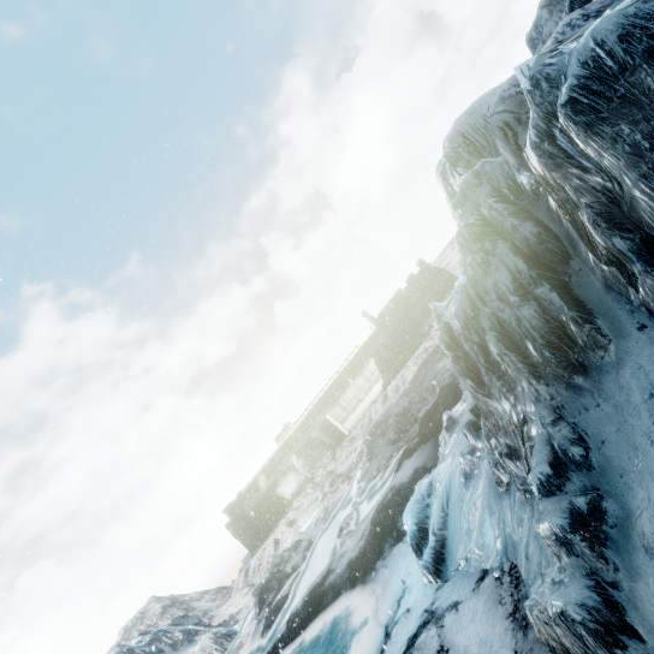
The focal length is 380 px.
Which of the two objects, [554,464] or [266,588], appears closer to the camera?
[554,464]

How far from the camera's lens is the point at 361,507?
60.5ft

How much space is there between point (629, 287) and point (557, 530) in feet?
8.33

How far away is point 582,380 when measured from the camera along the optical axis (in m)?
4.29

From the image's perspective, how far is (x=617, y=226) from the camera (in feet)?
12.3

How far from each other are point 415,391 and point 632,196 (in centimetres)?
1811

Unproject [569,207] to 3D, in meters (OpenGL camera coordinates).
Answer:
(2.61, 1.29, -4.26)

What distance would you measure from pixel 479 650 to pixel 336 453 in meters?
29.3

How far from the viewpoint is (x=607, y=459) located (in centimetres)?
394

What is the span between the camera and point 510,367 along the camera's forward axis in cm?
502

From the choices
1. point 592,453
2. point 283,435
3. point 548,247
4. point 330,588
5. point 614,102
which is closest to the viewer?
point 614,102

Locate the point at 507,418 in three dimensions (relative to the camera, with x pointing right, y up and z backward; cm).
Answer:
(250, -127, -542)

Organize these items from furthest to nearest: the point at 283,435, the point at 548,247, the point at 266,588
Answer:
the point at 283,435 → the point at 266,588 → the point at 548,247

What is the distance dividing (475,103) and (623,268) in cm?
449

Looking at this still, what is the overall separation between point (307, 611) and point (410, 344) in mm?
26808

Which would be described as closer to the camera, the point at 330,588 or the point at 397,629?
the point at 397,629

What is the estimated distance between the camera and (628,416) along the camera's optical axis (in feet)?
12.5

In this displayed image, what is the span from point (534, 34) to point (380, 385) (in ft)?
113

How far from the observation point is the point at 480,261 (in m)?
5.53

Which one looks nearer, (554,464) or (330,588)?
(554,464)

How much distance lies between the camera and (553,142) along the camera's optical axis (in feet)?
12.8

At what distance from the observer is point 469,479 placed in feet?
26.1

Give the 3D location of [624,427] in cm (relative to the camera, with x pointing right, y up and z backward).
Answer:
(288, -97, -385)
